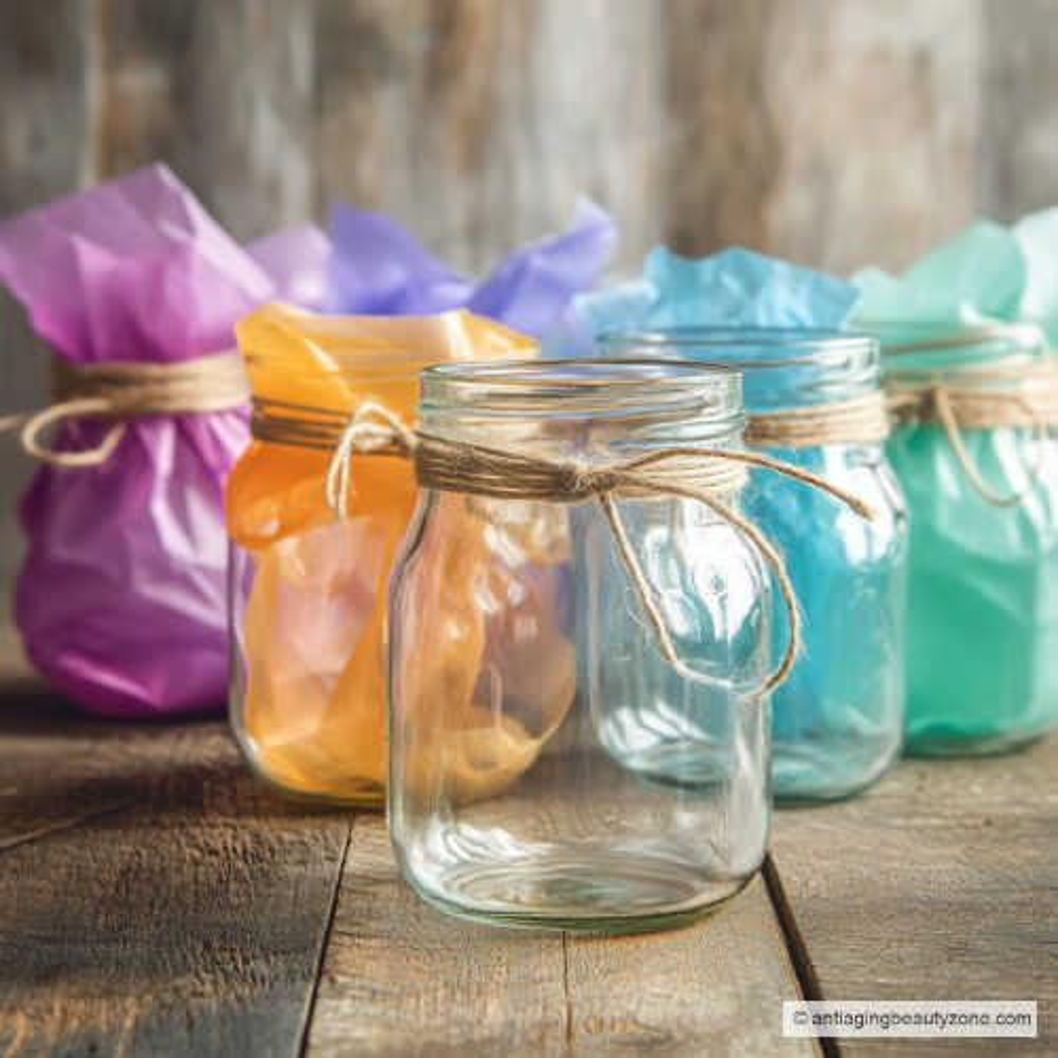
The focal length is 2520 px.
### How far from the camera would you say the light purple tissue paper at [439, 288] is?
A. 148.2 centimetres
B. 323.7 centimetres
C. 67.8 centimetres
C.

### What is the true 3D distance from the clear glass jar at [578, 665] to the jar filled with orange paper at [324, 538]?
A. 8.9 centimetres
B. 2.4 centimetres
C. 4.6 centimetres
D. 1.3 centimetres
A.

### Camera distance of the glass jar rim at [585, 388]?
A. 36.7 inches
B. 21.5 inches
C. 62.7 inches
B.

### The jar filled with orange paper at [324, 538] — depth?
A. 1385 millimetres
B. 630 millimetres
B.

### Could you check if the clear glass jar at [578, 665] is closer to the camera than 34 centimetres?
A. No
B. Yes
A.

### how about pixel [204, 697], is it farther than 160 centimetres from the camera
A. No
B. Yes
A.

